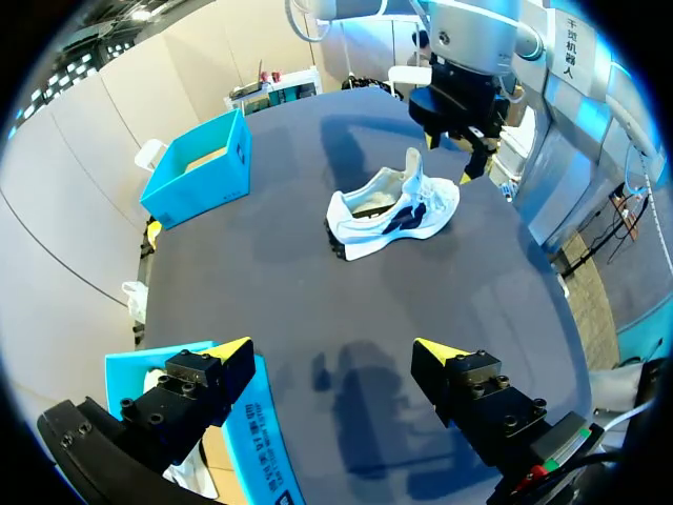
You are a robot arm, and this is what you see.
[request] Looking at this photo, what's the depth of point (414,158)?
(A) 21.5 inches (B) 4.3 inches (C) 7.4 inches (D) 12.6 inches
[reply] D
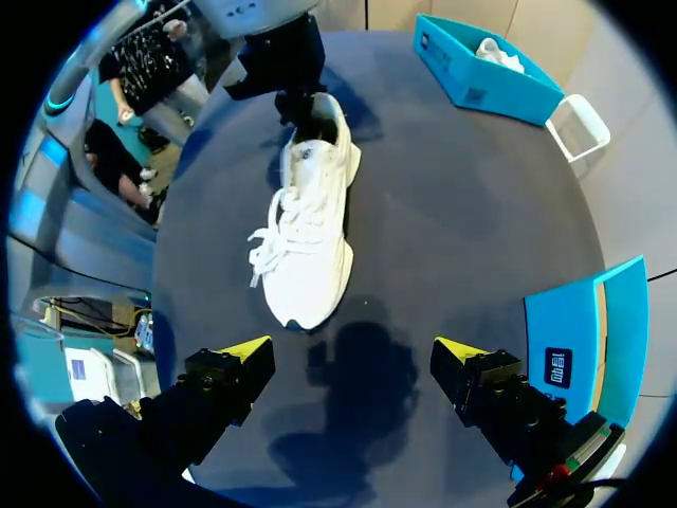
[request] Looking at this photo, what's the depth of the shoe at (312,222)?
(A) 15.8 inches (B) 3.3 inches (C) 5.5 inches (D) 9.3 inches
[reply] D
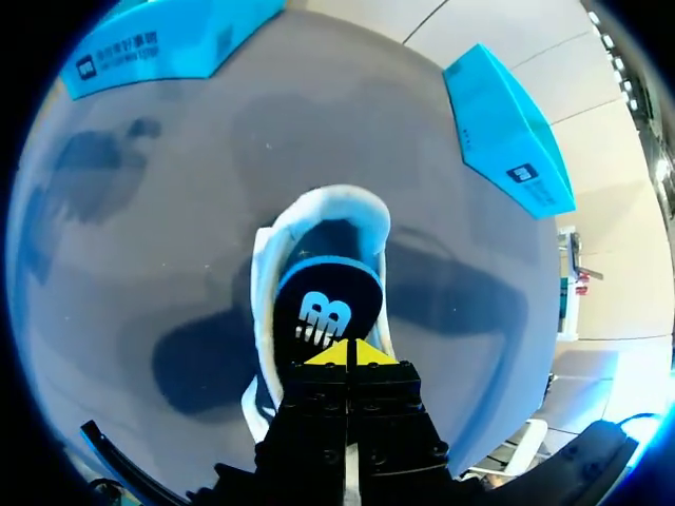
[request] Looking at this photo, what's the depth of the dark insole at (322,306)?
(A) 4.2 inches (B) 8.3 inches
[reply] A
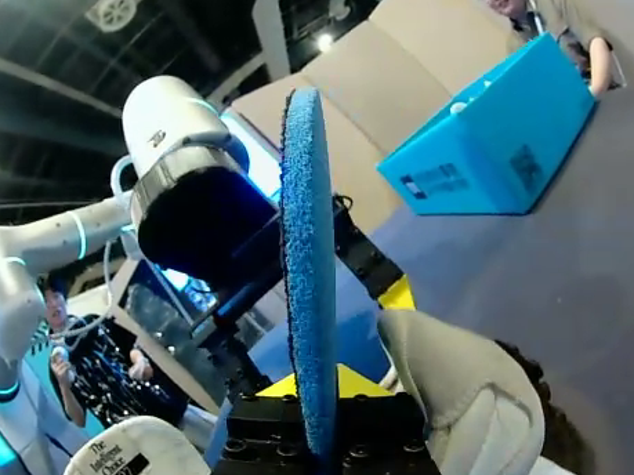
[request] Looking at this photo, what's the depth of point (351,170)?
(A) 644.6 inches (B) 80.2 inches (C) 160.7 inches (D) 321.8 inches
[reply] B
